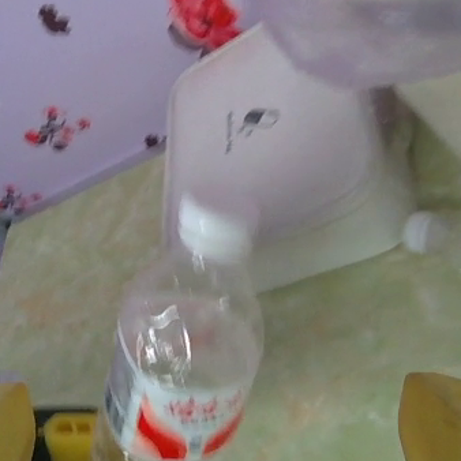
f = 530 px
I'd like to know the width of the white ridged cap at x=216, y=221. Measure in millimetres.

Close to 31 millimetres.

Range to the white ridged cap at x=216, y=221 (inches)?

Estimated at 8.3 inches.

